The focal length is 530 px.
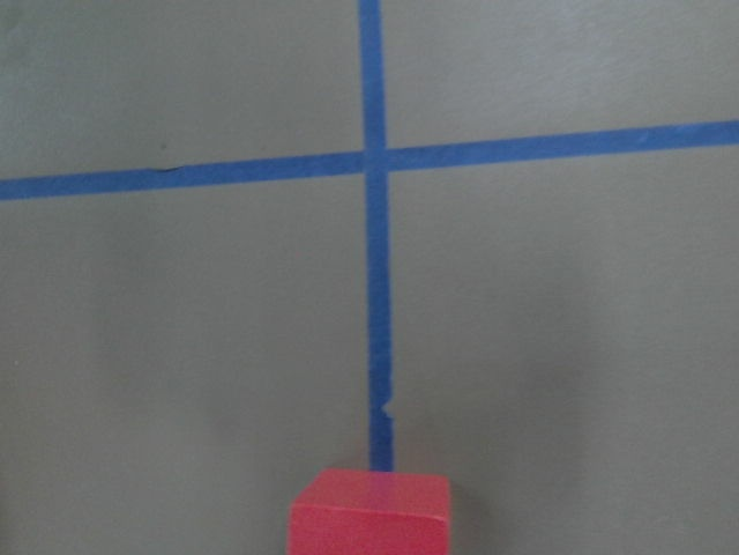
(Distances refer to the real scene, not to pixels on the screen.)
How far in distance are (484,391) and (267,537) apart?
107 millimetres

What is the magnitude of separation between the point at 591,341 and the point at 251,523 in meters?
0.157

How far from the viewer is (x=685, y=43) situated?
22.0 centimetres

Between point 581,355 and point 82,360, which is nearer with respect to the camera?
point 581,355

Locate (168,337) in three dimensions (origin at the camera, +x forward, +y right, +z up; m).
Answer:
(0.233, -0.088, -0.027)

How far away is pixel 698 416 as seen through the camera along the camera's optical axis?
0.203 m

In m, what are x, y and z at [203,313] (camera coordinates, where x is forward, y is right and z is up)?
(0.233, -0.072, -0.017)

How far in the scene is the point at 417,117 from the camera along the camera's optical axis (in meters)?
0.230

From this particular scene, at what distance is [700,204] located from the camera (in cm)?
21.2

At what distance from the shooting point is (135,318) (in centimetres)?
23.6

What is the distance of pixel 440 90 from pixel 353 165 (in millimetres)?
49

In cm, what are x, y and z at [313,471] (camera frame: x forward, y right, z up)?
(21.9, -2.3, -8.0)

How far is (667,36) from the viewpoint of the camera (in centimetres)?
22.1

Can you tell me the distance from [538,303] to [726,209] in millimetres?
82

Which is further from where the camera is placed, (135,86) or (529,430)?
(135,86)

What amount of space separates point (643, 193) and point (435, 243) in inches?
3.37

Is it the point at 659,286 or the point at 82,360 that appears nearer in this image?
the point at 659,286

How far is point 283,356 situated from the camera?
0.741ft

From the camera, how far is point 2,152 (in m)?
0.254

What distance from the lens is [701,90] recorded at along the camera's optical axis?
8.53 inches

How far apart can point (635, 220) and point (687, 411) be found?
0.076 meters
